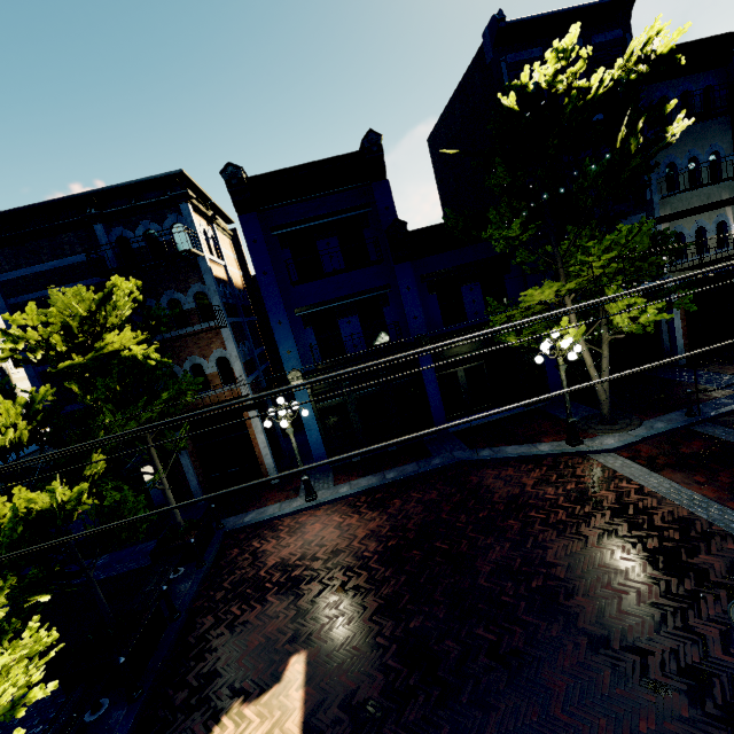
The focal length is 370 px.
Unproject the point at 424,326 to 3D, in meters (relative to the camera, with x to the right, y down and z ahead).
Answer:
(2.25, -1.58, 14.25)

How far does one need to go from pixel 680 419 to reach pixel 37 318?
17.0 meters

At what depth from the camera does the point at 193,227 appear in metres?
13.1

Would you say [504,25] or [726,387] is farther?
[504,25]

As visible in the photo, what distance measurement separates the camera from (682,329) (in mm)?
15609

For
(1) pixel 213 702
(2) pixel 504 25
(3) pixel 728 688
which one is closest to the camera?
(3) pixel 728 688

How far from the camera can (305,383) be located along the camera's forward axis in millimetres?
2340

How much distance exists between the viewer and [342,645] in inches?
273

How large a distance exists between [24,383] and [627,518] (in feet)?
76.1

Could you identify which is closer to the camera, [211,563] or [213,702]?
[213,702]

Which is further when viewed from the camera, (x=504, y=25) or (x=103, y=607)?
(x=504, y=25)

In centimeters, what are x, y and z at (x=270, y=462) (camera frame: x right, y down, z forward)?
(-385, 381, 1459)

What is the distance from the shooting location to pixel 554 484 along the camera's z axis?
10.0 m

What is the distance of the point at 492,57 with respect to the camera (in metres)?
13.7

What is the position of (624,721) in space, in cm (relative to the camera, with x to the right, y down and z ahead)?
(334, 461, 477)

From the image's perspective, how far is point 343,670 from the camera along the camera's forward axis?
645cm

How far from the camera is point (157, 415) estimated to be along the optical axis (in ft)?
32.5

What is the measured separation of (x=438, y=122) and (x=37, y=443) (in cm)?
2181

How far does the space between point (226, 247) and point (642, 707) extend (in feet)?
64.7

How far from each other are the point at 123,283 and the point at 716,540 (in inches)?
548

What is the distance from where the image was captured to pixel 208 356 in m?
13.9

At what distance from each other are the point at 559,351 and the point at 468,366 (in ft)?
16.6

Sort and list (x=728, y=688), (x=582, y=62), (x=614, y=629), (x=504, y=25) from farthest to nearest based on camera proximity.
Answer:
(x=504, y=25) → (x=582, y=62) → (x=614, y=629) → (x=728, y=688)
